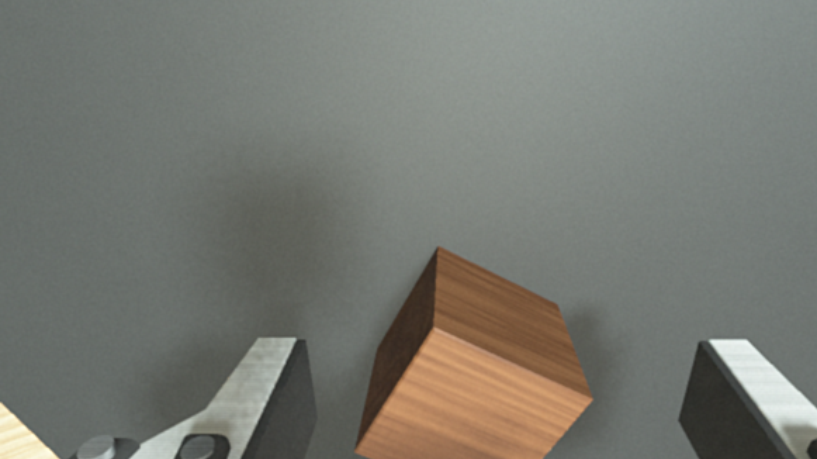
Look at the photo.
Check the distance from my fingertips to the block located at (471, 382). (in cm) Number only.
0.8
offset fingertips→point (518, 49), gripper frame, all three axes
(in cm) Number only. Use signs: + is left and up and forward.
[-0.6, 6.3, 4.6]
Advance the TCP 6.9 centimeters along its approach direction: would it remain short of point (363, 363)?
nope
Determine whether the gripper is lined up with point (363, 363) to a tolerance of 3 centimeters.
nope
